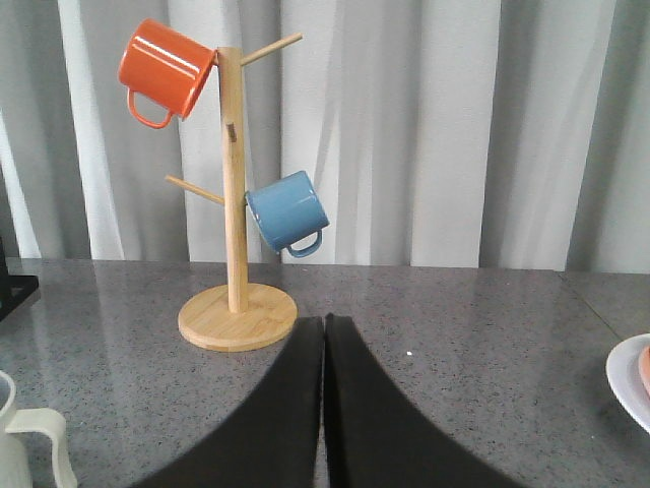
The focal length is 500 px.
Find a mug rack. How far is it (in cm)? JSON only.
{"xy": [236, 315], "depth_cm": 55.4}
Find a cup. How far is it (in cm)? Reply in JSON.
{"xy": [166, 66], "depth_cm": 43.4}
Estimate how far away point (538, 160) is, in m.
0.651
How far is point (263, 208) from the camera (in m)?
0.496
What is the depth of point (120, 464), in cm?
37.6
